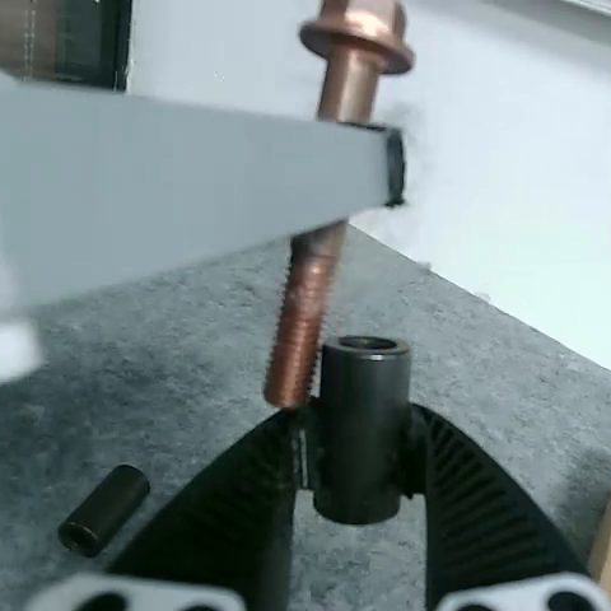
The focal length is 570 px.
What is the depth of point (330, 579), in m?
0.243
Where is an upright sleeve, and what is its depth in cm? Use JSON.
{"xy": [362, 414], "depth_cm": 11.8}
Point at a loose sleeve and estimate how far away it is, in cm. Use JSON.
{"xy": [103, 509], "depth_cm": 22.8}
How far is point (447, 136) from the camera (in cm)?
49.6
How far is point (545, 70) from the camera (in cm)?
43.6
